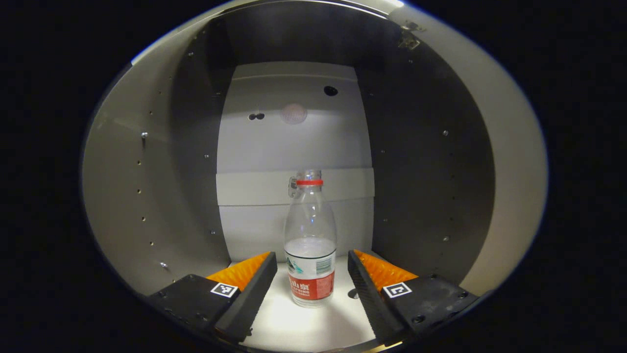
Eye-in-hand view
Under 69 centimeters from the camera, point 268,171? Yes.
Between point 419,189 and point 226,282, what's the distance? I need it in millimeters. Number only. 273
